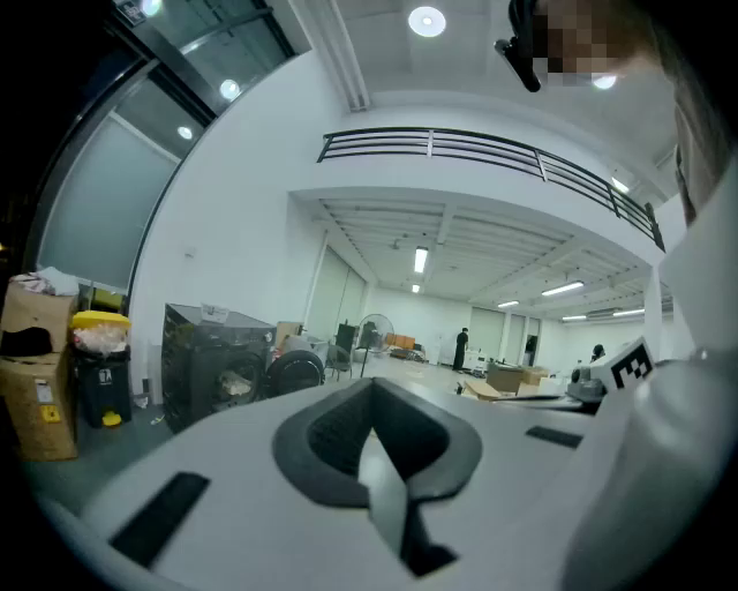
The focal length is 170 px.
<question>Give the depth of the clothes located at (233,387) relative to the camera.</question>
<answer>About 91 cm from the camera.</answer>
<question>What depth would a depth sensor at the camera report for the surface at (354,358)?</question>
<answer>Estimated at 431 cm.</answer>
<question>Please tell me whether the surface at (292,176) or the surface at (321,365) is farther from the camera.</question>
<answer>The surface at (292,176) is deeper.</answer>
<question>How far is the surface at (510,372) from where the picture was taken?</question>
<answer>335 cm from the camera.</answer>
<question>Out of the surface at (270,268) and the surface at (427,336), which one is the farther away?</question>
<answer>The surface at (427,336) is further away.</answer>
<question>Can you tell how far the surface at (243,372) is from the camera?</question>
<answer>About 102 cm from the camera.</answer>
